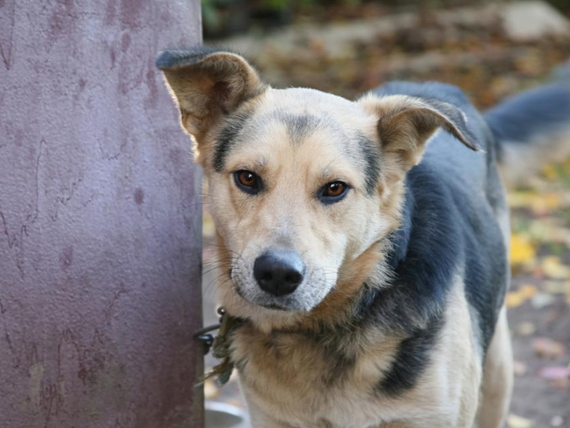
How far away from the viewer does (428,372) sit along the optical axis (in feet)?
9.14

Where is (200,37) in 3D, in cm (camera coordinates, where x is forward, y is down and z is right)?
(330, -69, -33)

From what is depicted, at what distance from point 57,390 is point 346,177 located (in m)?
1.22

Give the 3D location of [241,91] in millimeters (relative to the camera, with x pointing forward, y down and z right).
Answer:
(2967, -429, -152)

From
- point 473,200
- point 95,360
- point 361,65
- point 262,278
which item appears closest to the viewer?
point 262,278

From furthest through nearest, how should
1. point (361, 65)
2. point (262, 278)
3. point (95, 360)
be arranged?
1. point (361, 65)
2. point (95, 360)
3. point (262, 278)

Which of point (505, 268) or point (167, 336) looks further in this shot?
point (505, 268)

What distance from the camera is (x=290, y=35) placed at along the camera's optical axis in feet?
42.4

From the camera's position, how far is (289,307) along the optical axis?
2.59m

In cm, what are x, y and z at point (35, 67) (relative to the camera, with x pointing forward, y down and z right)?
(275, -47, -80)

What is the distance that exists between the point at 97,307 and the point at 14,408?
1.37 feet

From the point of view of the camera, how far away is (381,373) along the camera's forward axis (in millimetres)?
2780

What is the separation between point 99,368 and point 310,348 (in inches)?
29.4

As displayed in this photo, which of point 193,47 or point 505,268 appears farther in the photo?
point 505,268

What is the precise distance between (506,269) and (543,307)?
2152 millimetres

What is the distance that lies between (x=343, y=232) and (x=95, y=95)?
3.19 ft

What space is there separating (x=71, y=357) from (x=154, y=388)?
39cm

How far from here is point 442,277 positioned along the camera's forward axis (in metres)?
2.91

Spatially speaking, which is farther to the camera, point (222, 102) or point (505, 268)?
point (505, 268)

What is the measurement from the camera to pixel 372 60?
12.1 meters

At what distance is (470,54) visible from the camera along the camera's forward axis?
1211 centimetres

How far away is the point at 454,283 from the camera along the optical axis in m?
2.97

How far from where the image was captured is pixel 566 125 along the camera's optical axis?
4384 millimetres
